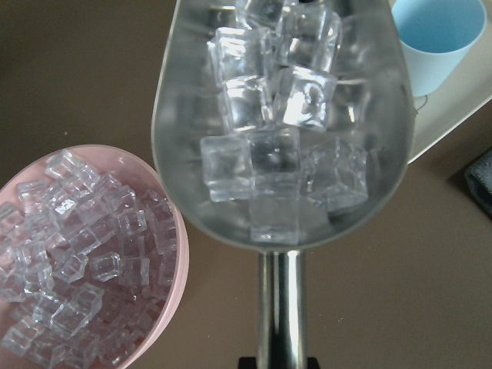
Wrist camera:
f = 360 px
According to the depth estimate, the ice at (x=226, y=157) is 134 mm from the camera.
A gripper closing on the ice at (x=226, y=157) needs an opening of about 18 mm.
